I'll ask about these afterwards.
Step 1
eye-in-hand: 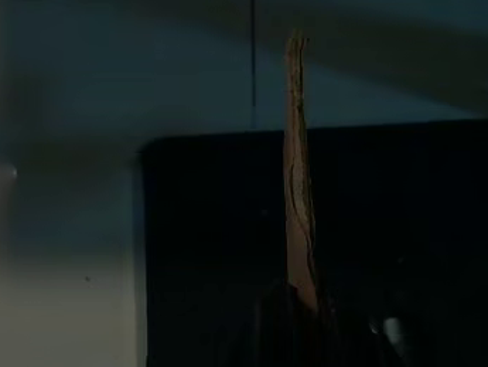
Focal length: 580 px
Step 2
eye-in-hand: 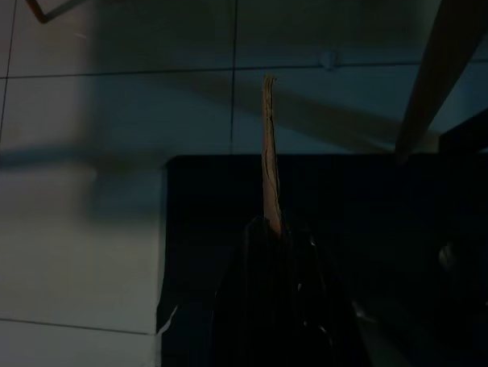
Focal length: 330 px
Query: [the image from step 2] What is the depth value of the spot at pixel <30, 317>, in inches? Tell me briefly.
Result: Roughly 30.5 inches from the viewpoint.
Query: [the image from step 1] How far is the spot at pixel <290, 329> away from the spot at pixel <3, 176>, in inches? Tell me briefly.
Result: 30.8 inches
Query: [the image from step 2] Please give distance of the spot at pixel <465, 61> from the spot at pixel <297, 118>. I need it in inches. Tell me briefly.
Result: Approximately 15.2 inches.
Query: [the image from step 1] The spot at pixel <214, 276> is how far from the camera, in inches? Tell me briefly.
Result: About 27.8 inches.
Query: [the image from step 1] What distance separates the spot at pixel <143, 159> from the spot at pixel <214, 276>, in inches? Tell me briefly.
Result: The distance is about 6.9 inches.
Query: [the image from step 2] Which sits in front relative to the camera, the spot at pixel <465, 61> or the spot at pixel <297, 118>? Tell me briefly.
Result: The nearer one is the spot at pixel <465, 61>.
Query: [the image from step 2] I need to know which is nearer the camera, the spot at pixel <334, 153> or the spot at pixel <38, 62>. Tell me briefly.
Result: Going with the spot at pixel <334, 153>.
